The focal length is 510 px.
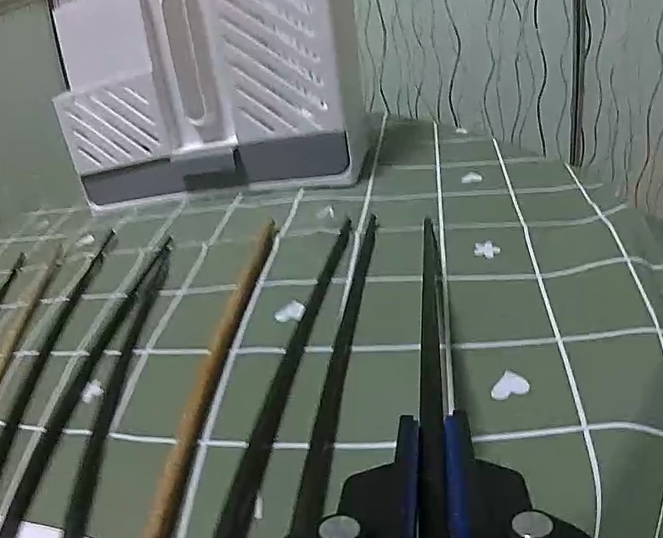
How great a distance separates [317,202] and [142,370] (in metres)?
0.169

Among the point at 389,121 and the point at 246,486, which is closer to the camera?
the point at 246,486

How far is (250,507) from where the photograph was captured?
16.3 centimetres

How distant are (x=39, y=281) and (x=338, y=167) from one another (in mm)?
237

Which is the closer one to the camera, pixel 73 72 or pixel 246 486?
pixel 246 486

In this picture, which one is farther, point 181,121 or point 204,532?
point 181,121

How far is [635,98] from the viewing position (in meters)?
0.514

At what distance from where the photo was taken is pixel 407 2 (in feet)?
1.912

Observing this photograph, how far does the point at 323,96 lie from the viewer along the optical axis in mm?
325

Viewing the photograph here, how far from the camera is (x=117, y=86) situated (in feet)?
1.123

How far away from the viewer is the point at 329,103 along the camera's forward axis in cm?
32.7

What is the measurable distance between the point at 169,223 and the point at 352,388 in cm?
22.1

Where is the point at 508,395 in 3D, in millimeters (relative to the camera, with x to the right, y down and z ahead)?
(67, 48, 181)

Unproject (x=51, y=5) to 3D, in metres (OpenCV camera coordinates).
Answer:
(-0.574, -0.517, 0.784)

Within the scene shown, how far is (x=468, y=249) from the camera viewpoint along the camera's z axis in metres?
0.268

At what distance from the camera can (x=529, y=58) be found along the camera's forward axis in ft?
1.835

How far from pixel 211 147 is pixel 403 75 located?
375mm

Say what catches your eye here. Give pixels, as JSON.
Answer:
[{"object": "black chopstick", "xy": [430, 320]}]
